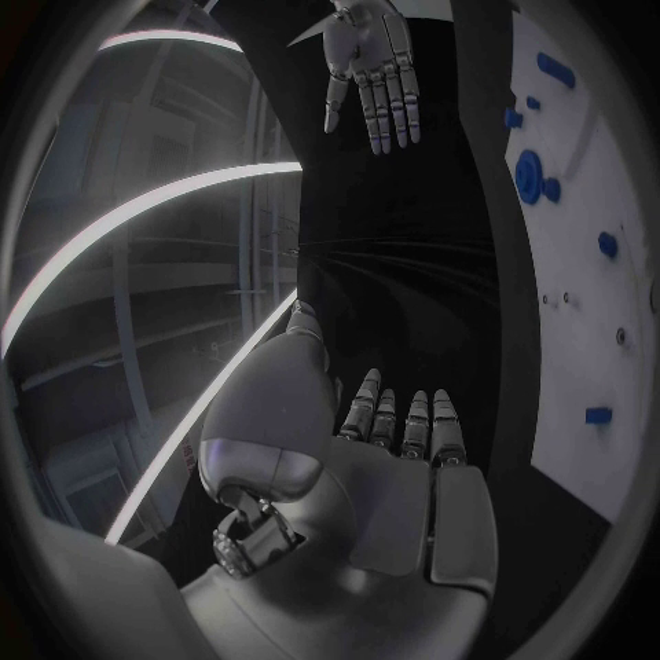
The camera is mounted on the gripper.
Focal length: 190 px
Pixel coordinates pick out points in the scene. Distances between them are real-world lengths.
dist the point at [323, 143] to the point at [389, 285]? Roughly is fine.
Roughly 103 centimetres.
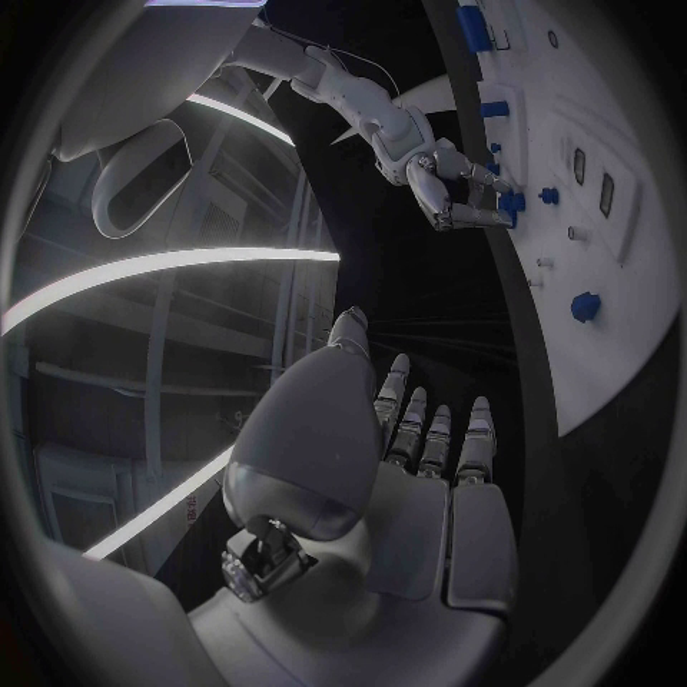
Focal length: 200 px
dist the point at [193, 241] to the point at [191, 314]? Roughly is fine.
Roughly 62 centimetres.
